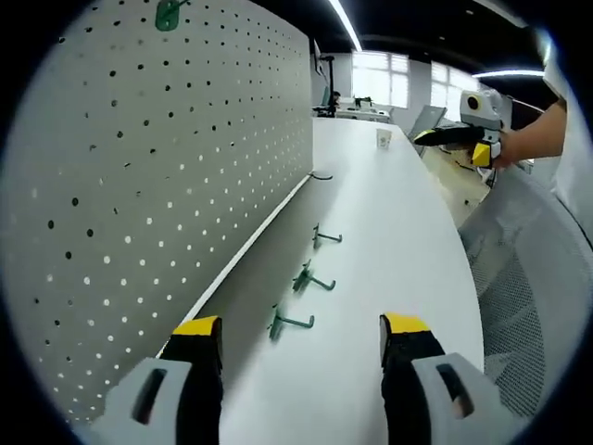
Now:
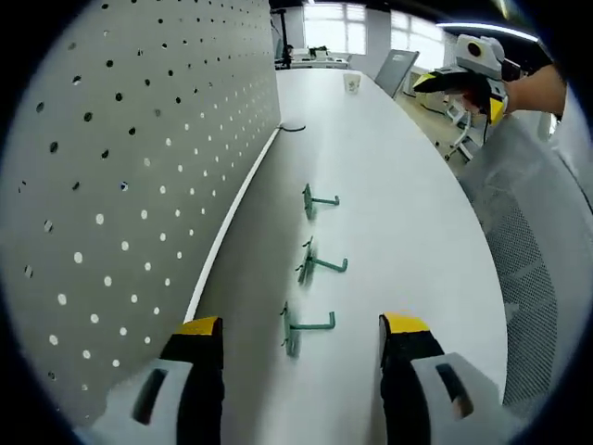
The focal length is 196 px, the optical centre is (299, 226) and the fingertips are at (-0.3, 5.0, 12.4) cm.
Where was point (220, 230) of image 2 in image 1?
[232, 259]
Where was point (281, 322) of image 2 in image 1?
[272, 314]
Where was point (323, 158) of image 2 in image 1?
[341, 204]
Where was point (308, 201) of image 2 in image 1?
[315, 235]
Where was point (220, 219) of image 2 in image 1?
[235, 249]
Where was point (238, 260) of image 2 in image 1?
[244, 278]
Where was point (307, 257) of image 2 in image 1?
[303, 273]
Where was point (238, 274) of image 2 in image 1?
[241, 287]
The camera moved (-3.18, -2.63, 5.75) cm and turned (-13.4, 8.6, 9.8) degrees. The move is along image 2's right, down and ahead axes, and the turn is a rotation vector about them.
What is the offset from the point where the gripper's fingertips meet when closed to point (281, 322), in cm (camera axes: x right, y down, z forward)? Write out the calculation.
In image 1: (272, 314)
Lens distortion: small
Without the rotation = (272, 314) rotated by (13.4, -8.6, -9.8) degrees = (255, 270)
Disparity in y = 270 − 322 = -52 px
Pixels from centre = 270 − 226 = 44 px
Depth = (focal length × move down − pixels from centre × move ahead) ÷ disparity = (196 × (-2.63) − 44 × 5.75) ÷ (-52) = (-515.48 − 253) ÷ (-52) = -768.48 ÷ (-52) = 14.8 cm
Right of the camera ≈ -1.5 cm
Down from the camera ≈ 7.9 cm
From the fingertips = (right, down, depth) − fingertips = (-1.5, 7.9, 14.8) − (-0.3, 5.0, 12.4) = (-1.2, 2.9, 2.4) cm
Between the fingers? no
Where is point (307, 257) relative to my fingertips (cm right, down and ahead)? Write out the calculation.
In image 1: (303, 273)
Lens distortion: small
Without the rotation = (303, 273) rotated by (13.4, -8.6, -9.8) degrees = (278, 228)
Disparity in x = 278 − 307 = -29 px
Pixels from centre = 278 − 299 = -21 px
Depth = (focal length × move right − pixels from centre × move ahead) ÷ disparity = (196 × (-3.18) − (-21) × 5.75) ÷ (-29) = (-623.28 − (-120.75)) ÷ (-29) = -502.53 ÷ (-29) = 17.3 cm
Right of the camera = (x − centre x) × depth ÷ focal length = (307 − 299) × 17.3 ÷ 196 = 0.7 cm
Down from the camera = (y − centre y) × depth ÷ focal length = (257 − 226) × 17.3 ÷ 196 = 2.7 cm
From the fingertips = (right, down, depth) − fingertips = (0.7, 2.7, 17.3) − (-0.3, 5.0, 12.4) = (1.0, -2.3, 4.9) cm
Between the fingers? no
